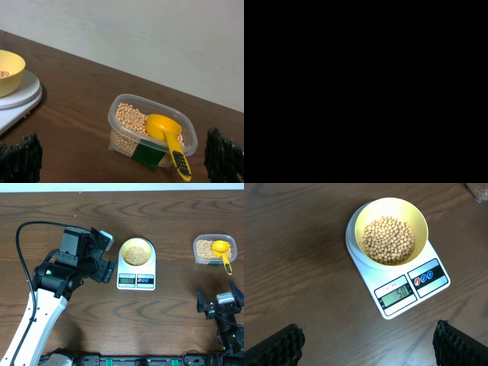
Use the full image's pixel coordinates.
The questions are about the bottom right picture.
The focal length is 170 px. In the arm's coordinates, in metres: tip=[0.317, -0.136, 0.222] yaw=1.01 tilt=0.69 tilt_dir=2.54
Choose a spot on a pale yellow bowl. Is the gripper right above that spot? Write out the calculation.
Pale yellow bowl: at (387, 231)
Going straight down, the gripper lands at: (363, 319)
Gap right in the picture ~ 0.039 m
Gap up in the picture ~ 0.159 m
Picture right, in the arm's axes = (cos(yaw), sin(yaw)) = (cos(1.01), sin(1.01)) = (0.532, 0.847)
Picture up, in the arm's axes = (-sin(yaw), cos(yaw)) = (-0.847, 0.532)
Move = gap right * picture right + gap up * picture up = 0.039 * (0.532, 0.847) + 0.159 * (-0.847, 0.532) = (-0.114, 0.118) m
Target = tip + move = (0.317, -0.136) + (-0.114, 0.118) = (0.203, -0.018) m
Length of the move = sqrt((-0.114)**2 + 0.118**2) = 0.164 m
Lined up (within 0.02 m)? 0.164 >= 0.02, so no
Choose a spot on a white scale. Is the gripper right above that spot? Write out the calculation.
White scale: at (409, 293)
Going straight down, the gripper lands at: (363, 319)
Gap right in the picture ~ 0.085 m
Gap up in the picture ~ 0.050 m
Picture right, in the arm's axes = (cos(yaw), sin(yaw)) = (cos(1.01), sin(1.01)) = (0.532, 0.847)
Picture up, in the arm's axes = (-sin(yaw), cos(yaw)) = (-0.847, 0.532)
Move = gap right * picture right + gap up * picture up = 0.085 * (0.532, 0.847) + 0.050 * (-0.847, 0.532) = (0.003, 0.099) m
Target = tip + move = (0.317, -0.136) + (0.003, 0.099) = (0.320, -0.037) m
Length of the move = sqrt(0.003**2 + 0.099**2) = 0.099 m
Lined up (within 0.02 m)? 0.099 >= 0.02, so no
